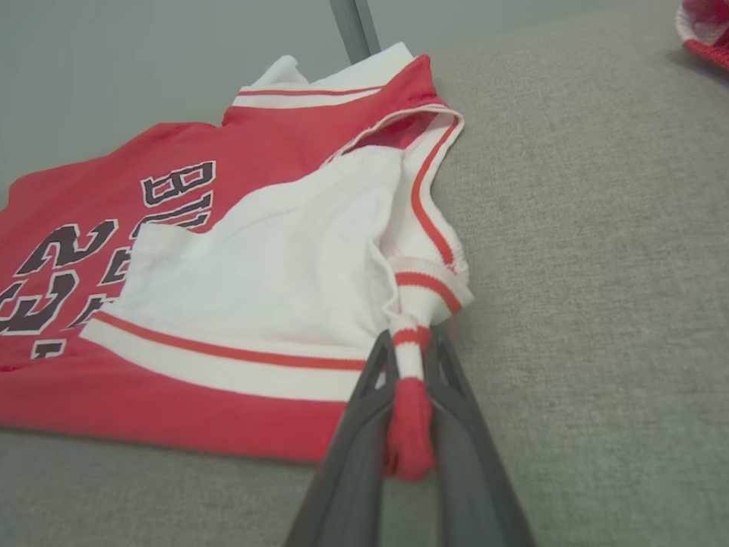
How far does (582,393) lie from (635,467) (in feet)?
0.073

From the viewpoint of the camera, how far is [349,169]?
0.179 meters

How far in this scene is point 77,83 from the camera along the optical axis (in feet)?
2.533

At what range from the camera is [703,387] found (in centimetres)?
8.9

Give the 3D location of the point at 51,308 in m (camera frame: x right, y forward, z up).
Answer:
(-0.163, 0.207, -0.019)

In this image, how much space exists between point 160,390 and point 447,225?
0.401 ft

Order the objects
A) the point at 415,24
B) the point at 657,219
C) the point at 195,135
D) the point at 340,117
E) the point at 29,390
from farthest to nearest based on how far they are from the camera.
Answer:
the point at 415,24, the point at 195,135, the point at 340,117, the point at 29,390, the point at 657,219

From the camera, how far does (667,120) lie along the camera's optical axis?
0.522 feet

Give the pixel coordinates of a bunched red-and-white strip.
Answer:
(408,365)

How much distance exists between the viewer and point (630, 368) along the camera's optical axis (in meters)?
0.098

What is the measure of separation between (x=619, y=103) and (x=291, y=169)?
17.4cm

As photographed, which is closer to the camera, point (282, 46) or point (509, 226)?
point (509, 226)

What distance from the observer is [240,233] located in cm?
18.4

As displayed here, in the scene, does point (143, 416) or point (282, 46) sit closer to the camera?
point (143, 416)

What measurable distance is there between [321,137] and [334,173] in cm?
6.2

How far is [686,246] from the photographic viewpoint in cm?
11.5

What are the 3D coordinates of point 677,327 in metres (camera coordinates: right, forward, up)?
(0.093, 0.100, -0.016)

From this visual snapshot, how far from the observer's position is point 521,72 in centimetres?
23.6
